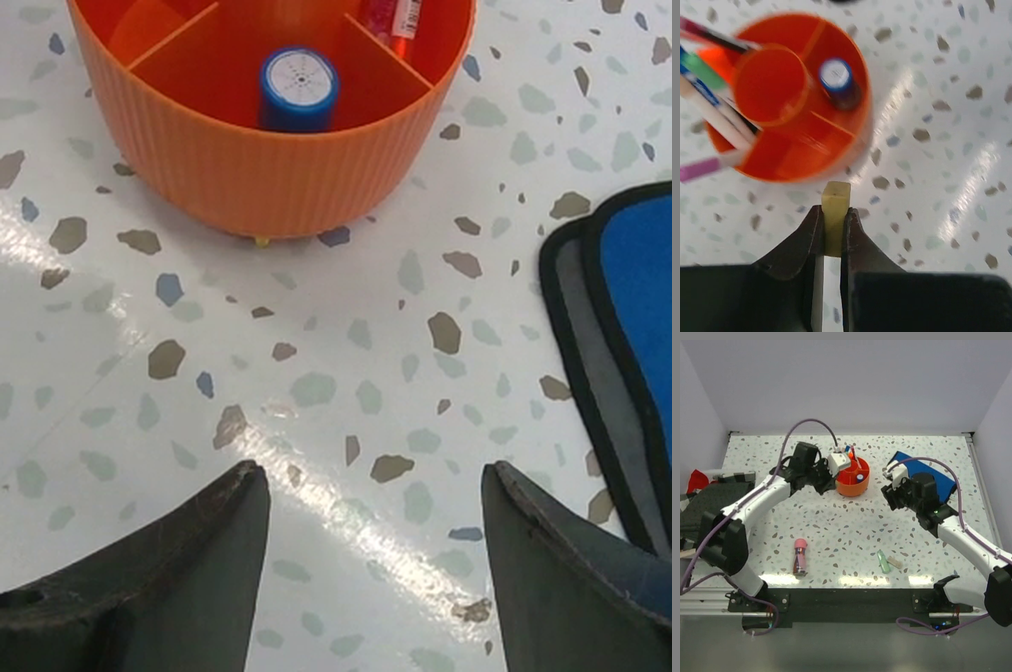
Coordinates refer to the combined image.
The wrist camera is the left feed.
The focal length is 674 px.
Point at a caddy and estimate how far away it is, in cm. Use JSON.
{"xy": [265, 166], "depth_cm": 23.5}
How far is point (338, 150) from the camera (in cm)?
23.2
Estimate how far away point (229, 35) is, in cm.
23.6
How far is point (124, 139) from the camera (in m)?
0.26
